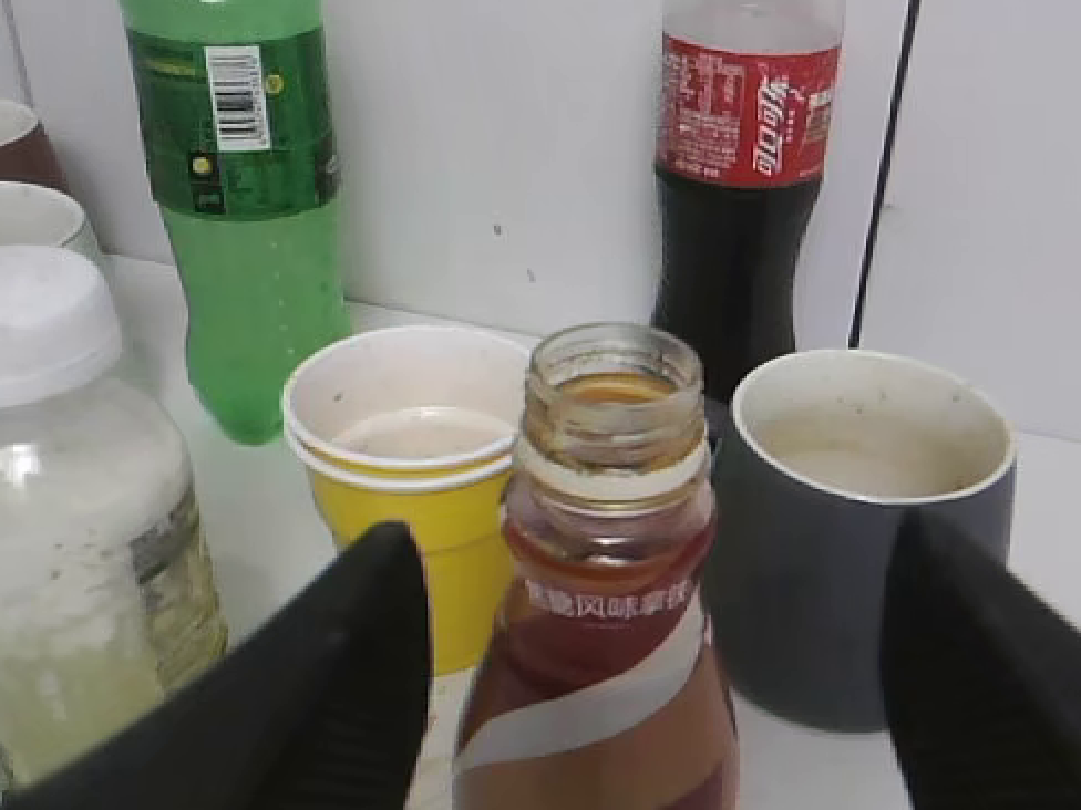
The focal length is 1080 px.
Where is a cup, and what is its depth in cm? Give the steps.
Position in the image: (842, 441)
Opposite edges: (839, 728), (877, 353)
Apparent size = √((877 − 839)² + (728 − 353)²) = 377 px
Actual size ≈ 10.8 cm
Depth = focal length × actual size / apparent size = 1080 × 10.8 / 377 = 30.9 cm
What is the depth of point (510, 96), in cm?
42.7
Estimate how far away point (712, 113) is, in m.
0.34
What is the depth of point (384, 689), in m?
0.10
